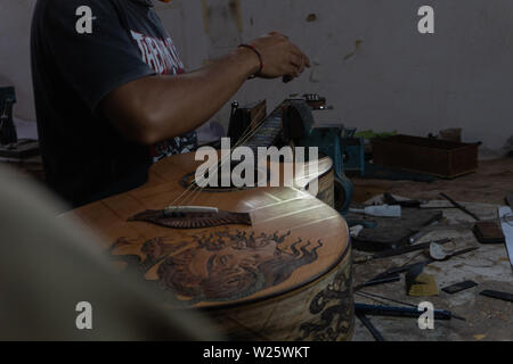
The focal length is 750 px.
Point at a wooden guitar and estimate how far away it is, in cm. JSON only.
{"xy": [239, 256], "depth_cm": 101.2}
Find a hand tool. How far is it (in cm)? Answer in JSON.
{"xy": [400, 312], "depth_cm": 120.7}
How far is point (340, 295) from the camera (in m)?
1.002
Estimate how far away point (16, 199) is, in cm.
69.8
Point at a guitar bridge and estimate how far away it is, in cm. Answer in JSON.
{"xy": [192, 217], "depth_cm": 114.4}
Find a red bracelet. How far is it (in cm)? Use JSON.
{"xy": [258, 55], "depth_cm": 124.5}
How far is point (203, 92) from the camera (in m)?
1.152
